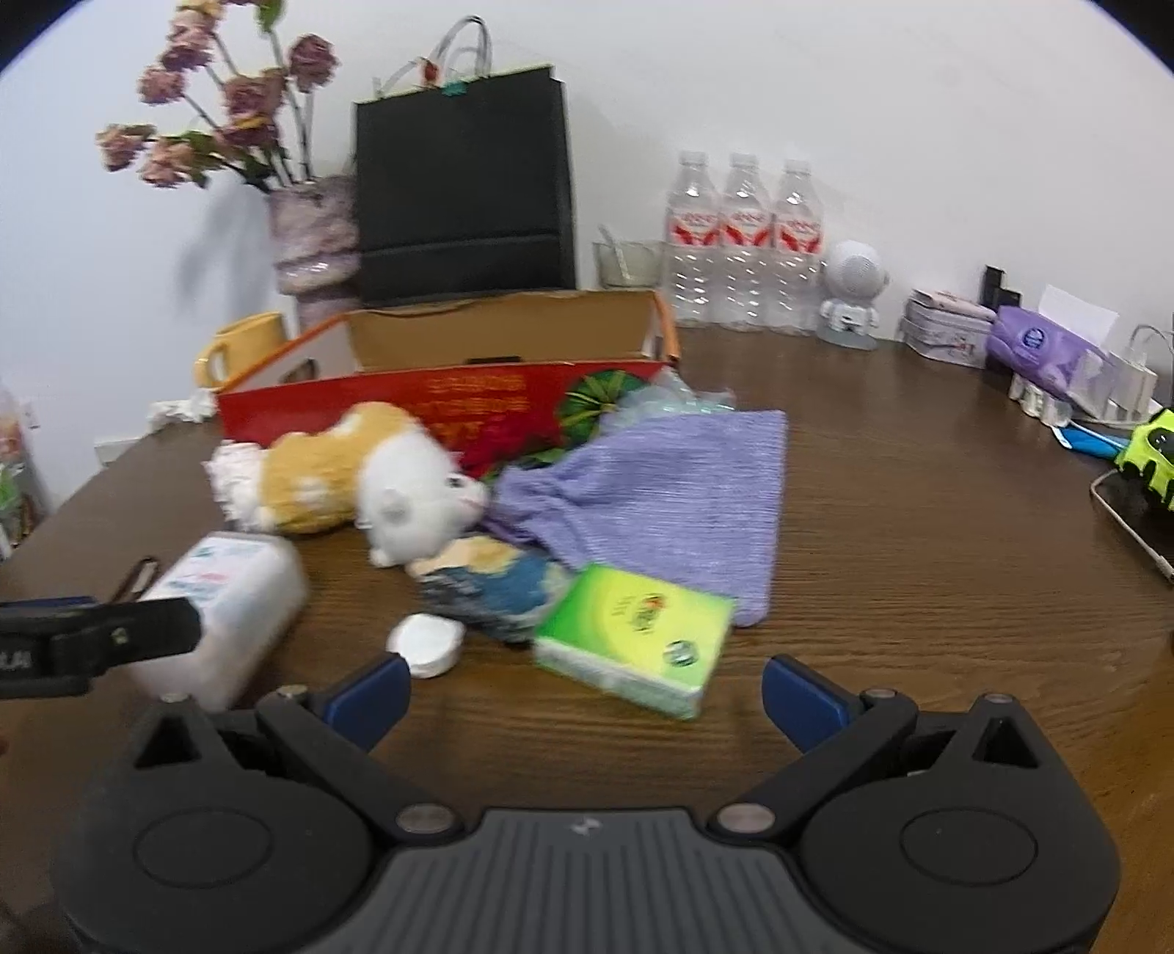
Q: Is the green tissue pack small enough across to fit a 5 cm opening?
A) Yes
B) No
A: B
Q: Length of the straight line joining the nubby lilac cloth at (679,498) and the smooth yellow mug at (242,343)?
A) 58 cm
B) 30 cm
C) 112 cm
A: A
